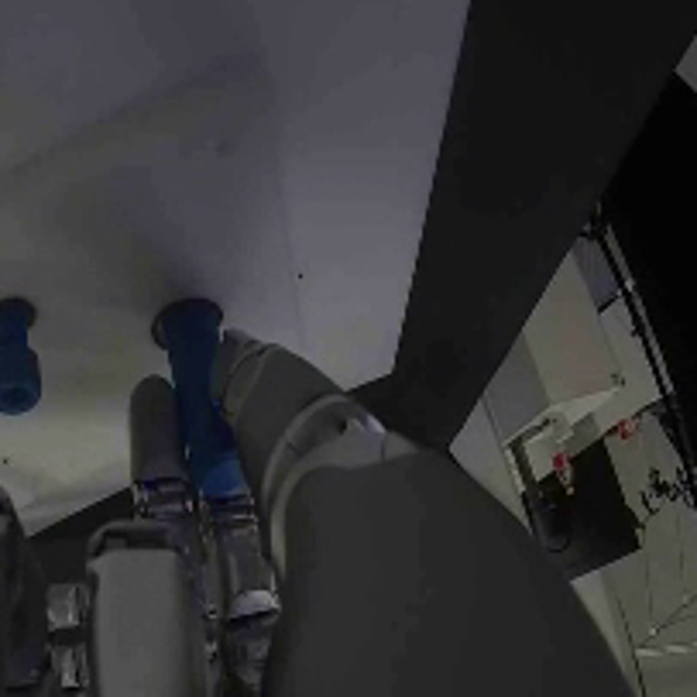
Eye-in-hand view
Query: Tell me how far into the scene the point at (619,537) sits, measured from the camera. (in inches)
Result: 55.4 in
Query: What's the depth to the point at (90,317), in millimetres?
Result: 118 mm
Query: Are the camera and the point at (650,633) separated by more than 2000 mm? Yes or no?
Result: Yes
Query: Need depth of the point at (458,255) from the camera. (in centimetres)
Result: 18.5 cm
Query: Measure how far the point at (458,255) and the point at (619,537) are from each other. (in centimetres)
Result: 161.0 cm
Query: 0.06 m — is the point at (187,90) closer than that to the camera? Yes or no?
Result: No
